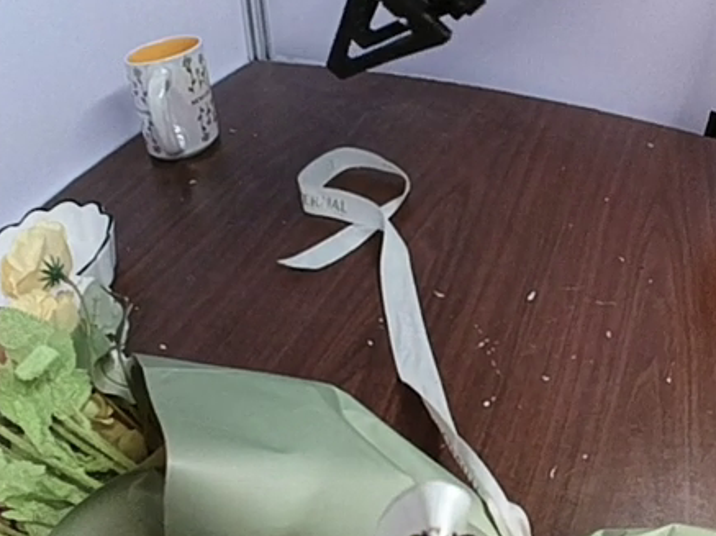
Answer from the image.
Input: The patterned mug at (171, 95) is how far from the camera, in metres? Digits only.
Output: 0.533
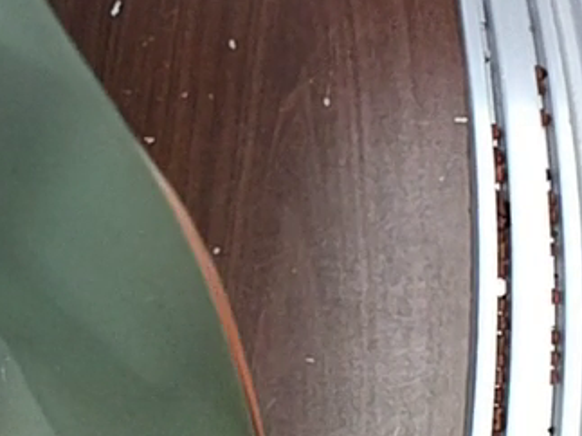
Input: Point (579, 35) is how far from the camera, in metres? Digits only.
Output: 0.309
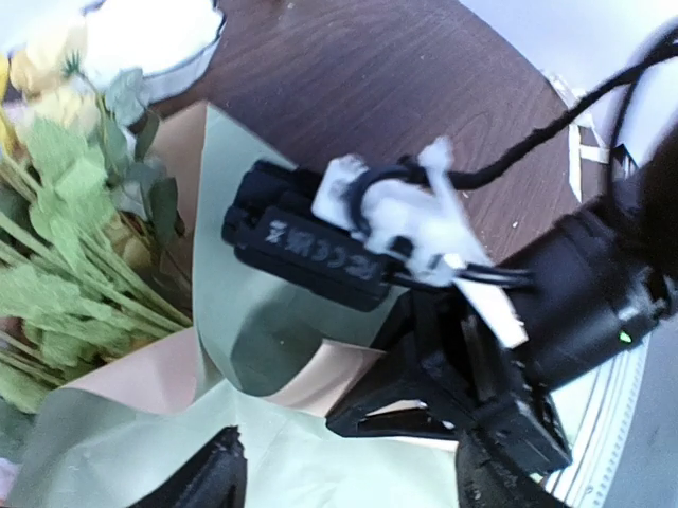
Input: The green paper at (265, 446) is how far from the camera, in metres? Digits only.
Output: 0.187
